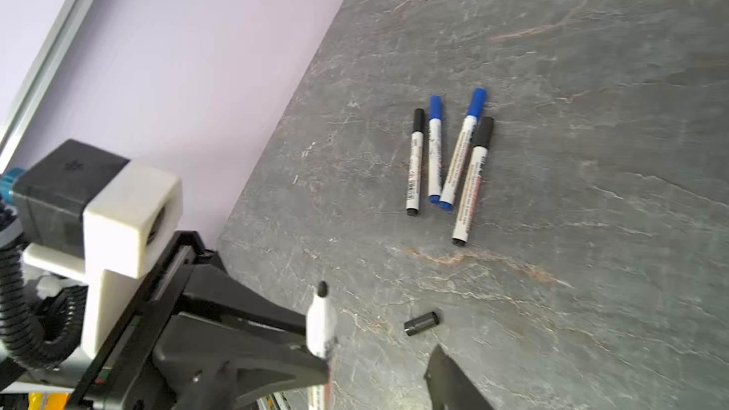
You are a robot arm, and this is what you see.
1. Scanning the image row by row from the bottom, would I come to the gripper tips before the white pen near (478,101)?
Yes.
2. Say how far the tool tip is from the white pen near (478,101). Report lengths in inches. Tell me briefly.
The white pen near (478,101) is 14.6 inches away.
